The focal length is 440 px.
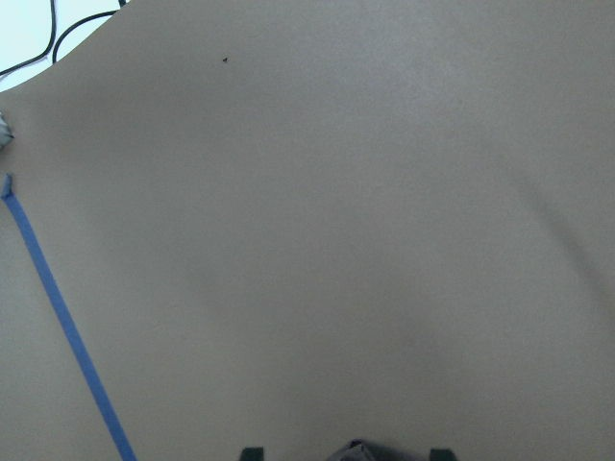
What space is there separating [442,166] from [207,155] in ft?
0.465

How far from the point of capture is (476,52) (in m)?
0.240

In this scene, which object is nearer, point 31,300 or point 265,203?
point 265,203

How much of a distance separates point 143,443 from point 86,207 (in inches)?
6.19

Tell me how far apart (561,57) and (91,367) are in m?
0.334

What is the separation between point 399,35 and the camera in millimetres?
251

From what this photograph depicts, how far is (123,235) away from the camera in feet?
0.954

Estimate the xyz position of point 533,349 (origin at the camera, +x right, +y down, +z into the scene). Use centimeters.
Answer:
(11.4, 6.1, 22.5)

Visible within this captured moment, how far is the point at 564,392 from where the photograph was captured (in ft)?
0.724

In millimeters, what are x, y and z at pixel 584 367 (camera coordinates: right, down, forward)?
(137, 69, 219)

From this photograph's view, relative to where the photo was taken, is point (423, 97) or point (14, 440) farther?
point (14, 440)

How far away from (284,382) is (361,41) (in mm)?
202

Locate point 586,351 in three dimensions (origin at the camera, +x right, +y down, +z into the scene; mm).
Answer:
(138, 60, 219)

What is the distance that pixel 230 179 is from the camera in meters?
0.274

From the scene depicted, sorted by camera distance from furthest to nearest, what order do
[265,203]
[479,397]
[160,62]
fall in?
[160,62]
[265,203]
[479,397]

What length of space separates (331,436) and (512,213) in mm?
156

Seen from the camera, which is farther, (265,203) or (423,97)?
(265,203)

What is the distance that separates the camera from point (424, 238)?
242mm

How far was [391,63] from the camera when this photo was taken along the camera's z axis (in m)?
0.251

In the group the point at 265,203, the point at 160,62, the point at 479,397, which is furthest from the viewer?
the point at 160,62

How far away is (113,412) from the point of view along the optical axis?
0.287 meters

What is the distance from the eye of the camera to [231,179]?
0.274 metres

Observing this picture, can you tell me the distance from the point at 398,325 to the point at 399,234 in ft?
0.161
